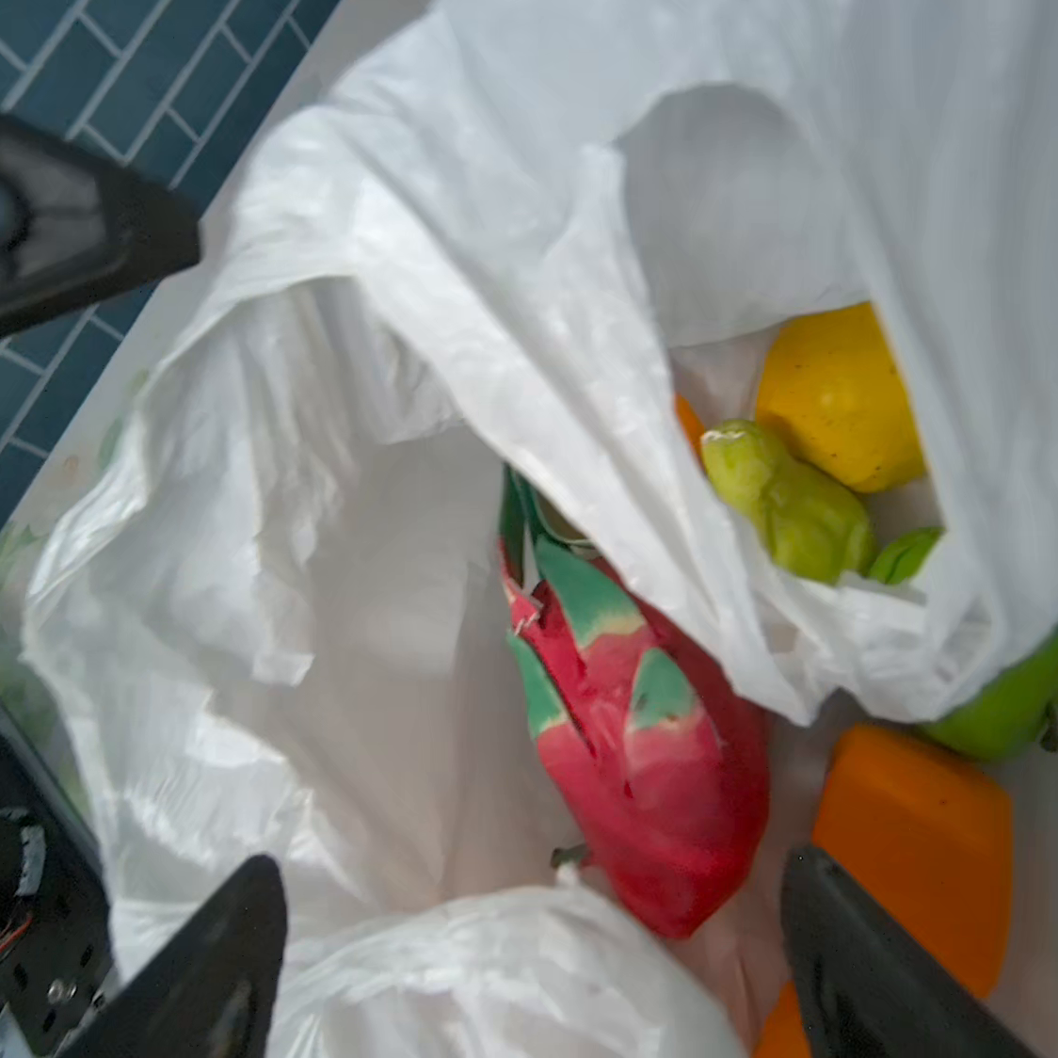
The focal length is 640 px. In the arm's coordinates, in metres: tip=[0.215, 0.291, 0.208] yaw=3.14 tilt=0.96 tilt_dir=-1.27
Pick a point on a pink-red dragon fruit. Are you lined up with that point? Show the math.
Pink-red dragon fruit: pixel (649, 742)
Spot straight below the gripper: (678, 851)
Gap right in the image ≈ -0.004 m
Gap up in the image ≈ 0.030 m
Image right, in the arm's axes = (cos(yaw), sin(yaw)) = (cos(3.14), sin(3.14)) = (-1.000, 0.002)
Image up, in the arm's axes = (-sin(yaw), cos(yaw)) = (-0.002, -1.000)
Move = gap right × image right + gap up × image up = -0.004 × (-1.000, 0.002) + 0.030 × (-0.002, -1.000) = (0.004, -0.030) m
Goal = tip + move = (0.215, 0.291) + (0.004, -0.030) = (0.219, 0.261) m
Distance to move = √(0.004² + (-0.030)²) = 0.030 m
Lined up (within 0.02 m)? 0.030 ≥ 0.02, so no
